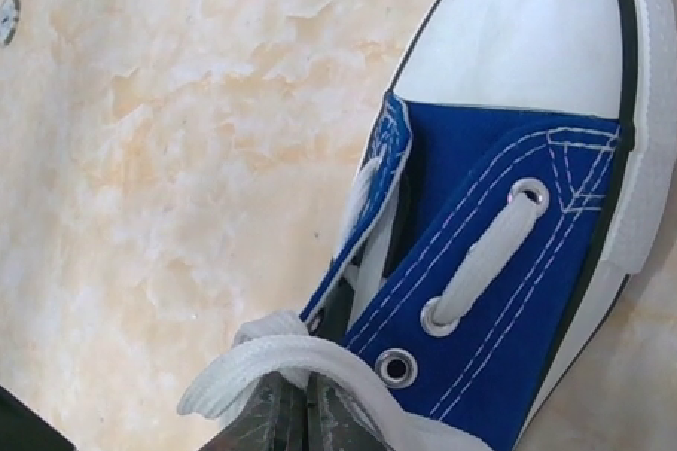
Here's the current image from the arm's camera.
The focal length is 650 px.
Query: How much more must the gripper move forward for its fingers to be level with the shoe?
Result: The shoe is 2.8 centimetres ahead.
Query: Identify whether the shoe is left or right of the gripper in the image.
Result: Right, that's it.
